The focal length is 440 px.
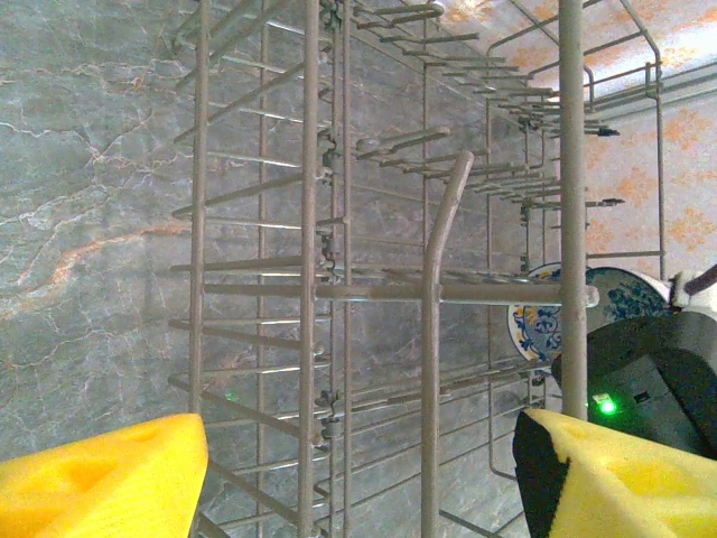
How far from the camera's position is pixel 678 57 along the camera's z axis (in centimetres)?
55.9

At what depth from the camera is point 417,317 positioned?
17.02 inches

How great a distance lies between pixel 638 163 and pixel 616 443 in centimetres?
72.8

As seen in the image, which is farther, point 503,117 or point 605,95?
point 605,95

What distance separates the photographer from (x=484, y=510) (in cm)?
50.5

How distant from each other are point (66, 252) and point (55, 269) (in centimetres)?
1.0

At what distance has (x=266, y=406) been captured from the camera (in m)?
0.312

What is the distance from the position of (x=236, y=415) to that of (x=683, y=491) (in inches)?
10.53

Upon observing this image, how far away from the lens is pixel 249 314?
0.305 metres

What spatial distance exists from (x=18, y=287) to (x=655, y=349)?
29.9 centimetres

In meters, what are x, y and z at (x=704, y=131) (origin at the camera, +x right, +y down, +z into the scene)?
(0.485, -0.191, 0.603)

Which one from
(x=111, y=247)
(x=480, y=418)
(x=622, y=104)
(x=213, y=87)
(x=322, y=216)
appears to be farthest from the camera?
(x=622, y=104)

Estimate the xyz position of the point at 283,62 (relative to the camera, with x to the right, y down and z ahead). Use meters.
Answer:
(-0.053, -0.159, 0.335)

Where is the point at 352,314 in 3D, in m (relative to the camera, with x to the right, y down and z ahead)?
(-0.001, 0.037, 0.372)

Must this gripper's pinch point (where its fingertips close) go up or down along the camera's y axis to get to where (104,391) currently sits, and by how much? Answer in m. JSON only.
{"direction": "down", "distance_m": 0.033}

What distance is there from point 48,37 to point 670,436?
0.354m

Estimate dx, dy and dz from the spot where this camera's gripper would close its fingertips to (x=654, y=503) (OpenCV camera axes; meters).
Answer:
(0.039, -0.003, -0.035)

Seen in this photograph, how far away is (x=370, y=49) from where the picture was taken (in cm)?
40.2

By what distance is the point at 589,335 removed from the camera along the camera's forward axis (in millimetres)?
235

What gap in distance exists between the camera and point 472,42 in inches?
20.43

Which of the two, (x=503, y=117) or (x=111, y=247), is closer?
(x=111, y=247)

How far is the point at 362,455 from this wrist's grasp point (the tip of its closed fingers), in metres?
0.308

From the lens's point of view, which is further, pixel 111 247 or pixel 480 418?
pixel 480 418

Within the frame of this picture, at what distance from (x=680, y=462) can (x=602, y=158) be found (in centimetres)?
74.8

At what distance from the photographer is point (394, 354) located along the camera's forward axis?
0.408 meters

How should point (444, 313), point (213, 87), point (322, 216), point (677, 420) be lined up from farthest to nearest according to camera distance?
point (444, 313), point (322, 216), point (213, 87), point (677, 420)

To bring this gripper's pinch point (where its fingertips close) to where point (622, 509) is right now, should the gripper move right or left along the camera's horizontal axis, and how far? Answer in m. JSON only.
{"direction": "right", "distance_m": 0.034}
